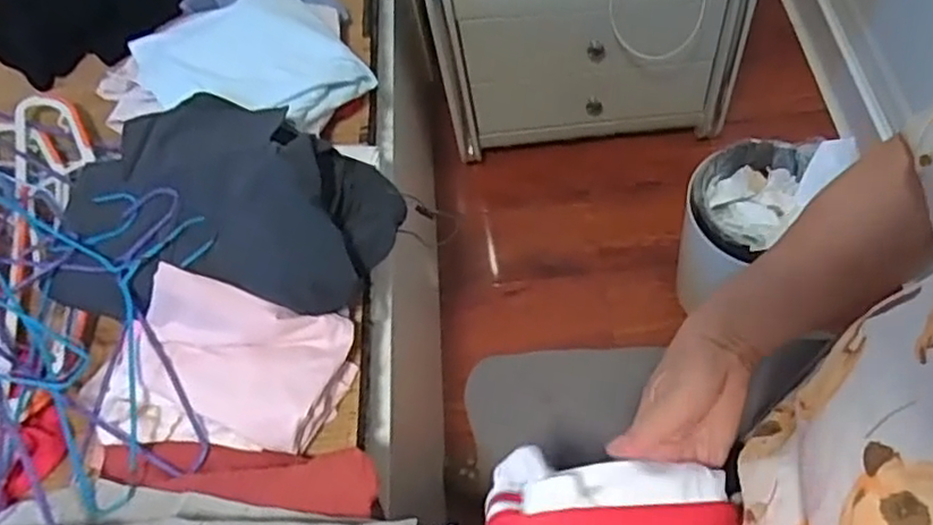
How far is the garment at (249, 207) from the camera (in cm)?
71.9
